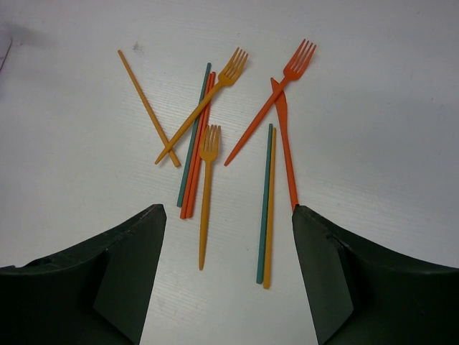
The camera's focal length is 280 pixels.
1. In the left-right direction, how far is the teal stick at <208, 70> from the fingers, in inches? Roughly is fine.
Maybe 1 inch left.
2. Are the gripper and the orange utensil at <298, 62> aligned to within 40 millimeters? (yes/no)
No.
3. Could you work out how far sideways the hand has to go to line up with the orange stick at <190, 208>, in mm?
Maybe 45 millimeters left.
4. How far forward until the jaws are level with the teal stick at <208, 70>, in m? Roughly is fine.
That'd be 0.25 meters.
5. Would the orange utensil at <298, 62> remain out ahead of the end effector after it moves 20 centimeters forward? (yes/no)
Yes.
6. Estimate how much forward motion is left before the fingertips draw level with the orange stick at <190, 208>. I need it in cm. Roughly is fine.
Something like 11 centimeters.
